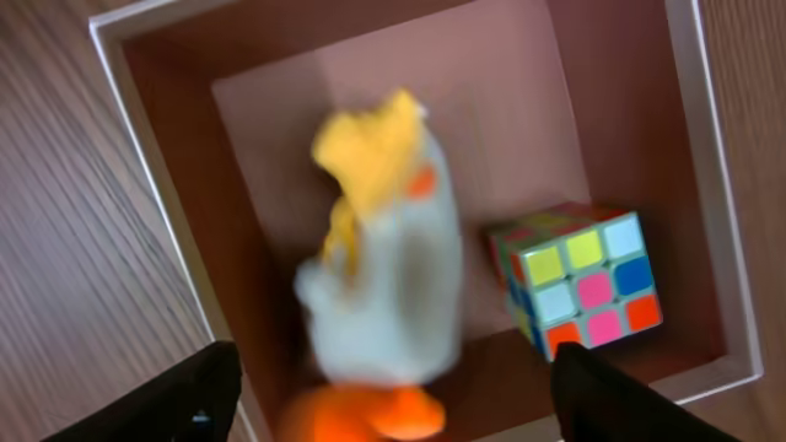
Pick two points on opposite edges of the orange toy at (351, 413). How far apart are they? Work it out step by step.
Physical span ≈ 7.1 cm
Edges: (287, 413), (443, 413)
Span in pixels = 443 − 287 = 156 px
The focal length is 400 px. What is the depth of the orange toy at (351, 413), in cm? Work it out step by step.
Depth = focal length × physical span / span in pixels = 400 × 7.1 / 156 = 18.2 cm
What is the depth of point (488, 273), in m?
0.235
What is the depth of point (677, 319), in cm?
18.6
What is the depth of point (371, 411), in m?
0.172
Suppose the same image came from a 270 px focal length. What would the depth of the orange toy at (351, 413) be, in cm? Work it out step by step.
Depth = focal length × physical span / span in pixels = 270 × 7.1 / 156 = 12.3 cm
